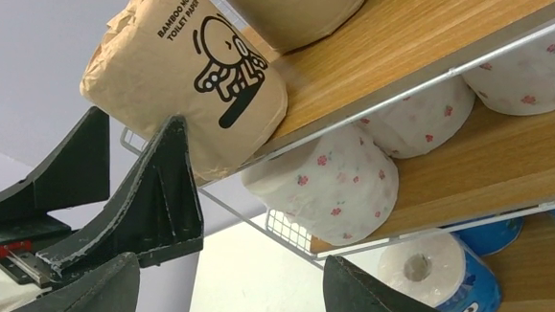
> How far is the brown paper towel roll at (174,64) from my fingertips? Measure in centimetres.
14.7
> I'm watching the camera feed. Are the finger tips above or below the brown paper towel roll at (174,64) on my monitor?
below
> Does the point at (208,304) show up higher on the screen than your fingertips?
no
